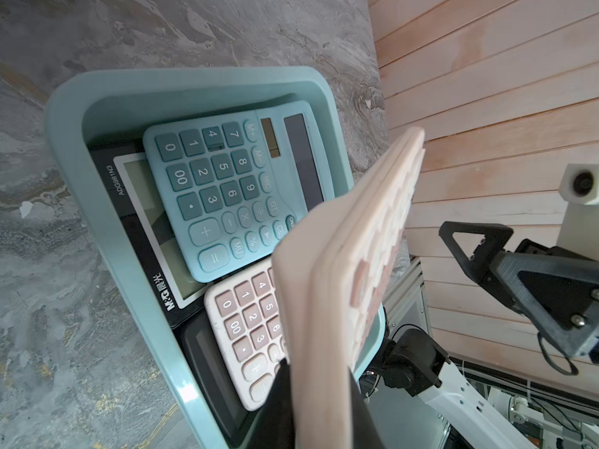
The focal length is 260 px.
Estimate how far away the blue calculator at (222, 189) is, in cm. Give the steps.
True span ≈ 14.1 cm
Opposite edges: (165, 209), (325, 154)
Span in pixels = √((325 - 165)² + (209 - 154)²) = 169 px
Depth = focal length · true span / span in pixels = 260 · 14.1 / 169 = 21.7 cm
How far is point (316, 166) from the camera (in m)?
0.249
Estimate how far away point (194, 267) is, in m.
0.198
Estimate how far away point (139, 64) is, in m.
0.266
